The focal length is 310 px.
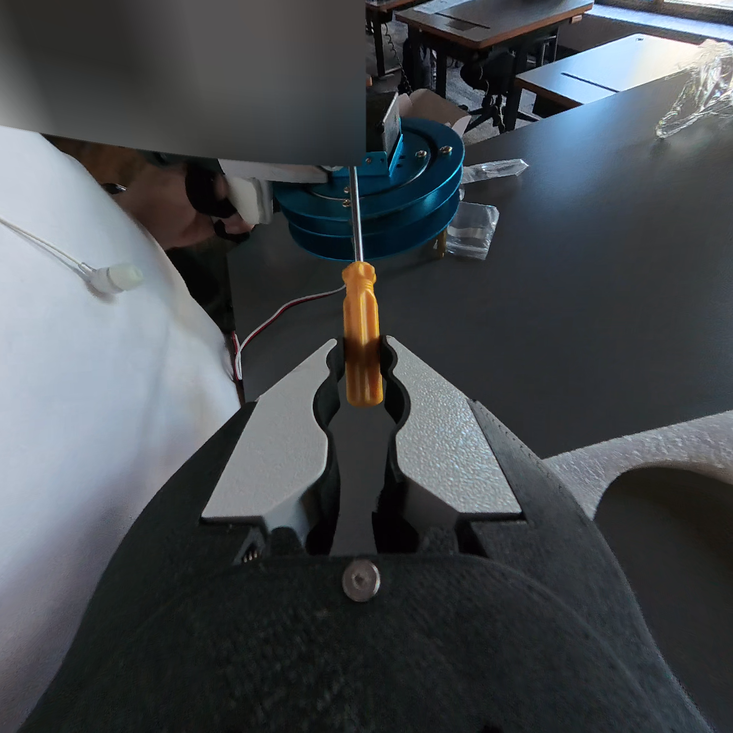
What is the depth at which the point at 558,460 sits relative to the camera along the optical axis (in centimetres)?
14.0

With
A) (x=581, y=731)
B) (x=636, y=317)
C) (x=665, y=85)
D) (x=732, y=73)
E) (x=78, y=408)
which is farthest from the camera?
(x=665, y=85)

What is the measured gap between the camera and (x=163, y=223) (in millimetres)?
248

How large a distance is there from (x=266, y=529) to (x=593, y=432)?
16.5 cm

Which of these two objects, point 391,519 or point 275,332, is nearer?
point 391,519

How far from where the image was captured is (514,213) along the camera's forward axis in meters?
0.26

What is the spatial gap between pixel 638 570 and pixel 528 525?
0.11 meters

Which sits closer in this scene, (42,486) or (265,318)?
(42,486)

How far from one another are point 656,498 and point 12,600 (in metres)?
0.24

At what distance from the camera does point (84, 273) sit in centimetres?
15.0

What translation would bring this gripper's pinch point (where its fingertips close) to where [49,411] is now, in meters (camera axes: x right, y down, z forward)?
(-0.119, 0.030, -0.036)

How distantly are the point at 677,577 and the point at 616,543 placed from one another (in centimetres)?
2.1

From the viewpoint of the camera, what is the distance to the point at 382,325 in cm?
21.7

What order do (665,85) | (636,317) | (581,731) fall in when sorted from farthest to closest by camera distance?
(665,85) > (636,317) > (581,731)

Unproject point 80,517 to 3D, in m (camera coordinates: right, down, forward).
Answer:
(-0.109, 0.057, 0.117)

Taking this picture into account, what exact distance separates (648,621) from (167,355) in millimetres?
254

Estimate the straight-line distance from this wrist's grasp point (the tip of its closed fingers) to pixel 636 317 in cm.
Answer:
17.1

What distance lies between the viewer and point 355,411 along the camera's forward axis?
184 millimetres

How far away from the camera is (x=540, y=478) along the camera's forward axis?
71 mm

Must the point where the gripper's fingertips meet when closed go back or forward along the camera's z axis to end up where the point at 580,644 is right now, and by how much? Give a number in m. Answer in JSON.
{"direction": "back", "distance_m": 0.110}

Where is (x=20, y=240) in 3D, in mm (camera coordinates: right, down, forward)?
(-145, -53, 129)

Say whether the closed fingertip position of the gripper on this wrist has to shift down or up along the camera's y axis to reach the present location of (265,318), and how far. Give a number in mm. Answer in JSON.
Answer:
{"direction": "up", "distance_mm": 24}

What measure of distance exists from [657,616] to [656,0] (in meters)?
4.81

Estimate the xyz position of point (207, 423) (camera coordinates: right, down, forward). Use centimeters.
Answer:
(-9.5, 3.4, 18.3)

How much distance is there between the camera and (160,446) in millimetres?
155

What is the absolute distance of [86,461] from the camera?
4.85 inches
